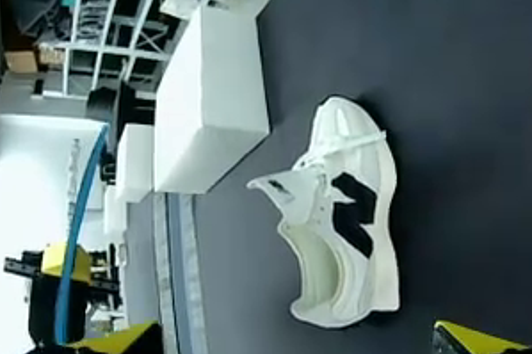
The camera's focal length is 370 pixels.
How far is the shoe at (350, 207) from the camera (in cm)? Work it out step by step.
Physical size: about 14.3 cm
Edge pixels: (278, 232), (391, 194)
Apparent size = sqrt((391 - 278)^2 + (232 - 194)^2) = 119 px
Depth = focal length * physical size / apparent size = 370 * 14.3 / 119 = 44.5 cm
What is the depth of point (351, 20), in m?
0.522
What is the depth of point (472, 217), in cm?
35.3
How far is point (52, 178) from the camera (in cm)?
406.4
